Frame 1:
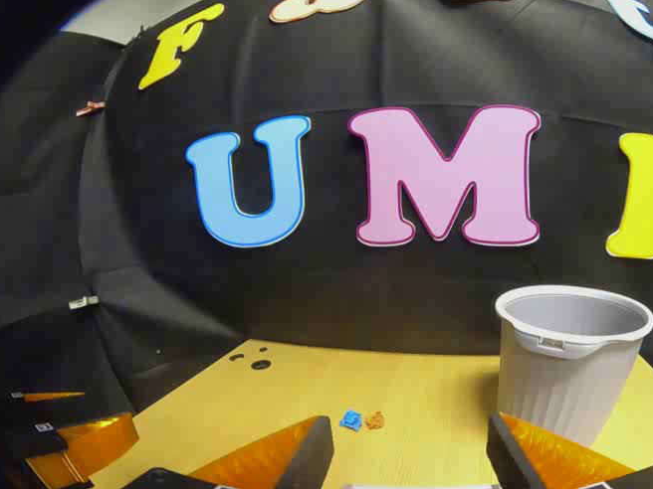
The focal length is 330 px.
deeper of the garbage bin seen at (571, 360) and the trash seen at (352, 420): trash
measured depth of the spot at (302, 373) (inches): 26.3
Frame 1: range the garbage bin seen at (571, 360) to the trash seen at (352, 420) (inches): 14.4
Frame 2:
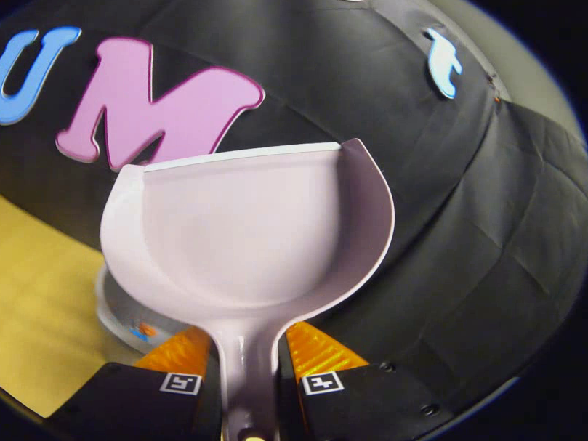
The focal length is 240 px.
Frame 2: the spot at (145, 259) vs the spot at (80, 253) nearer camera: spot at (145, 259)
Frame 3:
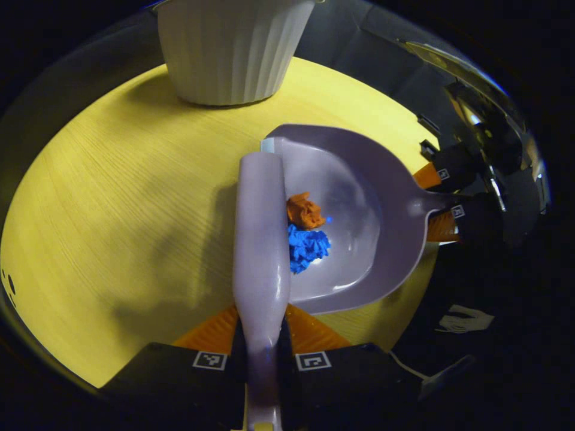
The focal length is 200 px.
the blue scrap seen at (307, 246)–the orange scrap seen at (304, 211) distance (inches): 1.3
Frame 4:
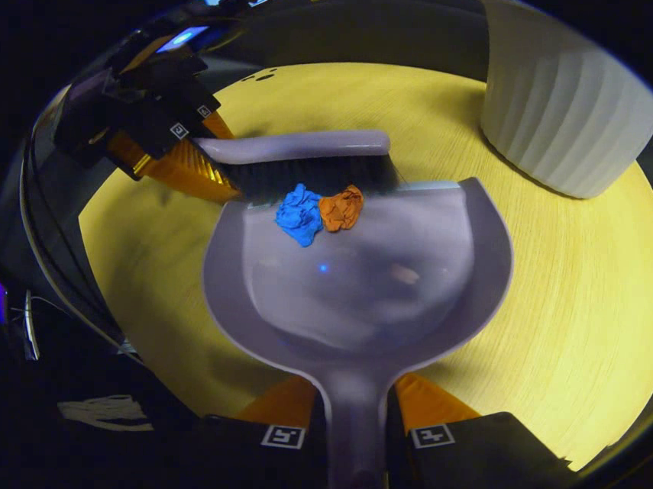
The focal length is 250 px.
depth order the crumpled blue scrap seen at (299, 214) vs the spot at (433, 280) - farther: crumpled blue scrap seen at (299, 214)
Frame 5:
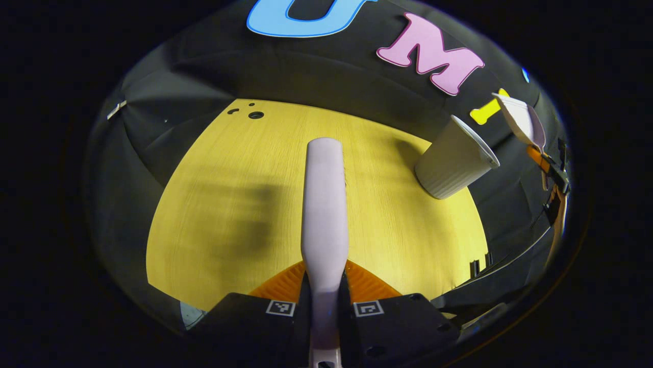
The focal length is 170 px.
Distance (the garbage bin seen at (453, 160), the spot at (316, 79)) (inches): 19.7
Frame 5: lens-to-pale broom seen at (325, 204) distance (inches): 4.7
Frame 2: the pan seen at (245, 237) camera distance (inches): 6.2
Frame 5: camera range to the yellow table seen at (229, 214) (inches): 10.1
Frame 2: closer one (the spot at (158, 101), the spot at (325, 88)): spot at (158, 101)
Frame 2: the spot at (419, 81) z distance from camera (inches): 13.8
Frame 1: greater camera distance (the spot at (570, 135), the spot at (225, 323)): spot at (225, 323)
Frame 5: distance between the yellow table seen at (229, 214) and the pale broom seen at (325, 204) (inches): 9.0
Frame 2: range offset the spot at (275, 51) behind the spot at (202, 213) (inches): 4.5
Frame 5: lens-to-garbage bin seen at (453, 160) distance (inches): 13.3
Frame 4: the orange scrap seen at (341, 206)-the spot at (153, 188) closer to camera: orange scrap seen at (341, 206)
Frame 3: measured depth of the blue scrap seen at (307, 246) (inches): 6.3
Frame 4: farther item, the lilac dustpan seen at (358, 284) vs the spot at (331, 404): lilac dustpan seen at (358, 284)
